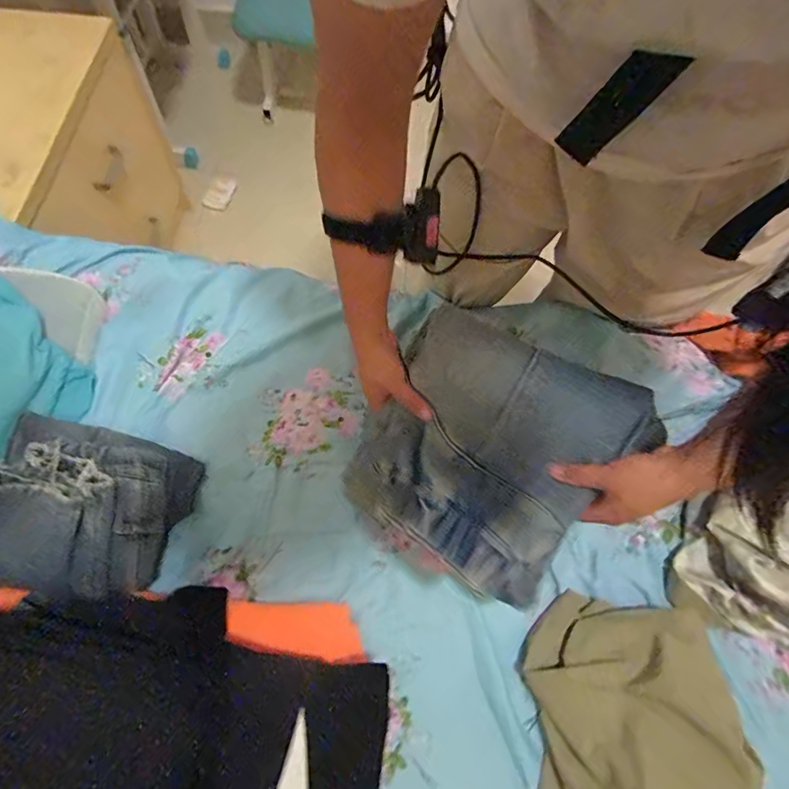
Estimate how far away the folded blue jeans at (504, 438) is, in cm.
44.1
